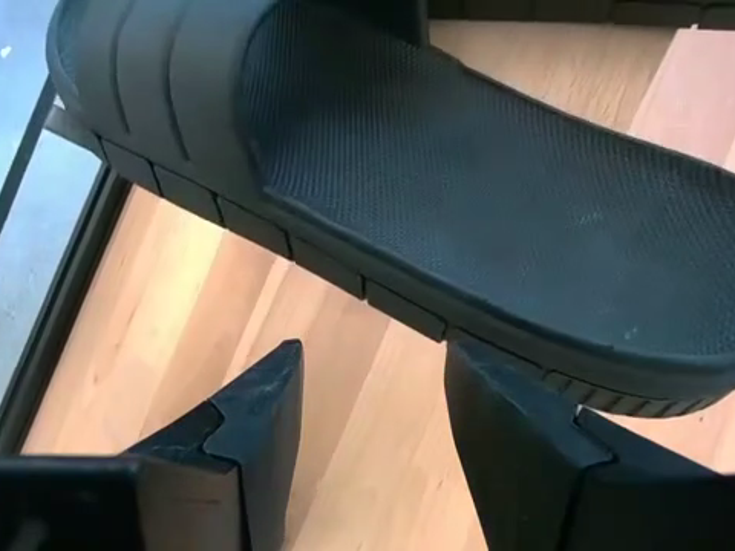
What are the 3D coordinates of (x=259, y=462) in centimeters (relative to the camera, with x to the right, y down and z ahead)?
(-1.4, 2.4, 6.3)

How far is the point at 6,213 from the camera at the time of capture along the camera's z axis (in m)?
1.56

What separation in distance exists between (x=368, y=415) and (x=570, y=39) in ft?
0.90

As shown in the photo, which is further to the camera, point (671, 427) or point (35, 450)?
point (35, 450)

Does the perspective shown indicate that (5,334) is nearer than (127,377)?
No

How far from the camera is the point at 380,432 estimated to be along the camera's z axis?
317mm

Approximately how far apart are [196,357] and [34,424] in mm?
160

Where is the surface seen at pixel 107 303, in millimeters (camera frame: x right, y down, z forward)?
(-206, 22, 377)

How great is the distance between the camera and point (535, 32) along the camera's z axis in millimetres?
337

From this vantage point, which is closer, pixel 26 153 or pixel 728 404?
pixel 728 404

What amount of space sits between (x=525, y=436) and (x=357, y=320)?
263 millimetres

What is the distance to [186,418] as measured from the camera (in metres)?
0.07

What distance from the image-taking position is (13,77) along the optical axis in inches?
64.56

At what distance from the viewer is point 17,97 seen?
162.2 centimetres

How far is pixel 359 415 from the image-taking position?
32.1 centimetres

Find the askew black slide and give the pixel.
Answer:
[473,182]

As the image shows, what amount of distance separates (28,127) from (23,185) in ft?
0.68

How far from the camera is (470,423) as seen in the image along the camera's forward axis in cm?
8.7
